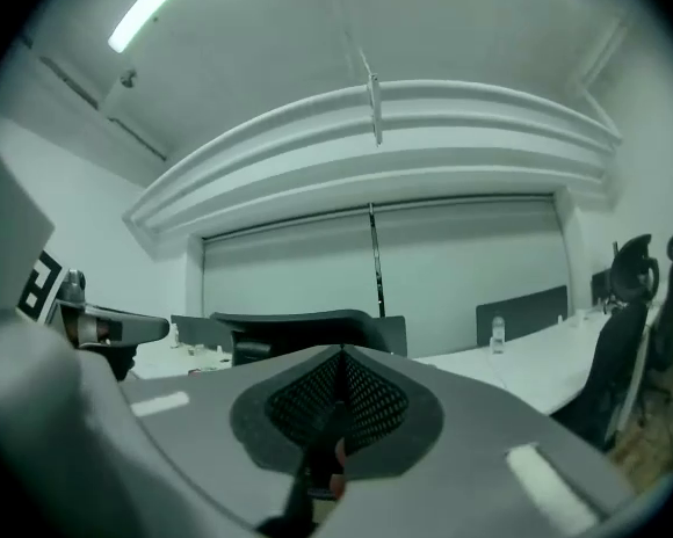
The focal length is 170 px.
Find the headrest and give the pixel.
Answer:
[304, 322]

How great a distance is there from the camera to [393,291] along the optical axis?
3.725 feet

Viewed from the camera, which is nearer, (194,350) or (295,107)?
(295,107)

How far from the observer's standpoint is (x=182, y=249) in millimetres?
1433

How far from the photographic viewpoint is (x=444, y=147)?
839 mm

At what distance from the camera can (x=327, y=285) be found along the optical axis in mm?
1249

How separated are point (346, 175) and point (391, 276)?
0.760 metres

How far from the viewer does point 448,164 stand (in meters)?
0.939

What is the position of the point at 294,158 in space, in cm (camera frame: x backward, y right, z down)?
(-107.9, -30.1, -76.5)

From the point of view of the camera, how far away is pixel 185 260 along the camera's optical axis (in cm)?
140.4

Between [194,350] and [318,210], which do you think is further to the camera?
[318,210]

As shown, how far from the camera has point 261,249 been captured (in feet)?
4.625

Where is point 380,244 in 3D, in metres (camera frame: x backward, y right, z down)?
(-1.186, 0.303, -0.174)

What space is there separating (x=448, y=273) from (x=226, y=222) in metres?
1.779

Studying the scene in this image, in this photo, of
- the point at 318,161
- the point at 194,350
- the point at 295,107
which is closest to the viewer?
the point at 295,107

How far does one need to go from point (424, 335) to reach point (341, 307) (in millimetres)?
596

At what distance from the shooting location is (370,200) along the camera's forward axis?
1164mm

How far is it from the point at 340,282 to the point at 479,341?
933 mm
